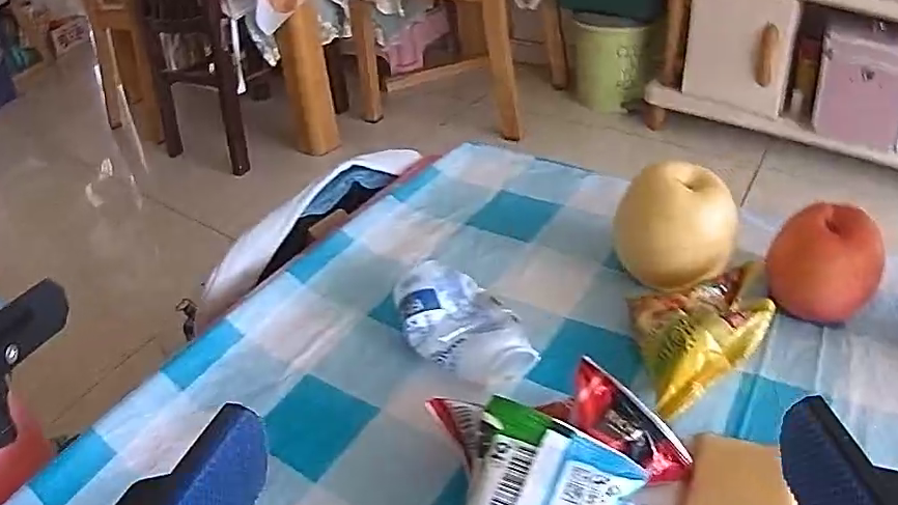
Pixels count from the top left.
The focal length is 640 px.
Q1. What's the physical length of the crushed bottle @ (464, 323), in centimeters? Return JSON.
A1. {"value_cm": 9.1}

Q2. Range to the crushed bottle @ (464, 323), in centimeters? Return JSON.
A2. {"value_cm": 35.8}

